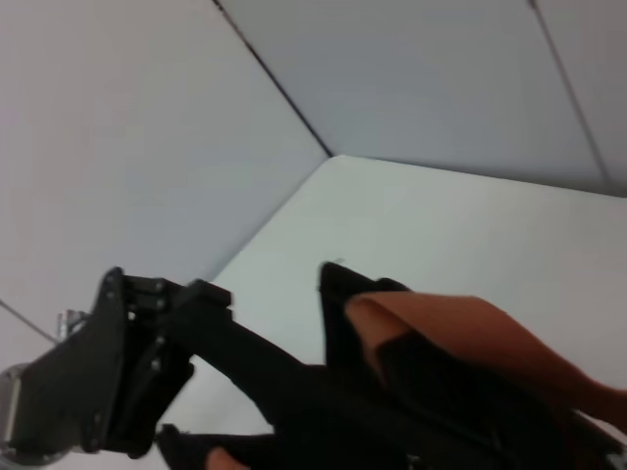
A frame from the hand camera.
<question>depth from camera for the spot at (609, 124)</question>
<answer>Looks like 42.5 cm.</answer>
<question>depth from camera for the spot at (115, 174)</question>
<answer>Looks like 65.9 cm.</answer>
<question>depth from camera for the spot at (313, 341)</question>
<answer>Looks like 54.1 cm.</answer>
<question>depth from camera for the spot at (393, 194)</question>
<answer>Looks like 63.1 cm.</answer>
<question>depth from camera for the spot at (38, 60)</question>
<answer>Looks like 59.5 cm.</answer>
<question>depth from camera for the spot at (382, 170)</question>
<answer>Looks like 67.7 cm.</answer>
